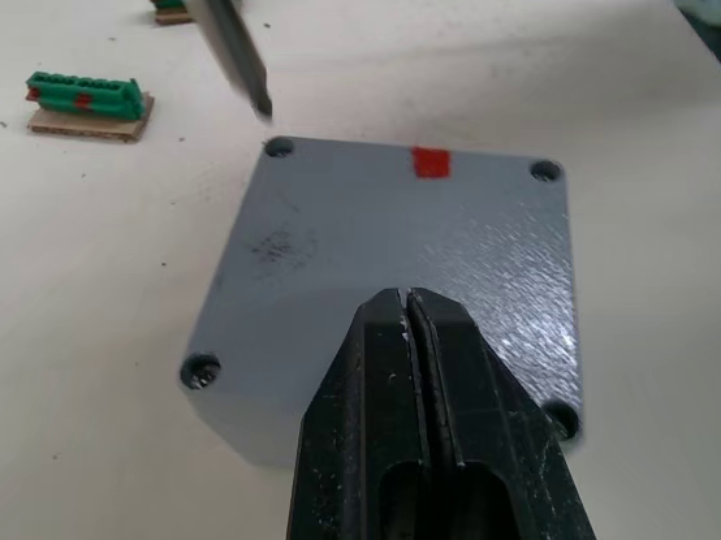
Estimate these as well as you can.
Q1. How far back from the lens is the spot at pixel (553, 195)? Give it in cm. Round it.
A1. 12 centimeters

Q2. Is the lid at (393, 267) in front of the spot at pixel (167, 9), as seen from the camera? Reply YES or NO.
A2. YES

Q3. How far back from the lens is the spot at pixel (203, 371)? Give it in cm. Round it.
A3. 10 centimeters

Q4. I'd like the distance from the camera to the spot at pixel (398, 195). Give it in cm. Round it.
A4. 12 centimeters

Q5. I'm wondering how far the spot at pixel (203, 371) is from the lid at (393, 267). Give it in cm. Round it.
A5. 4 centimeters

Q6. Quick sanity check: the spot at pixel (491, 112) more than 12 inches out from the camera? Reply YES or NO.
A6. NO

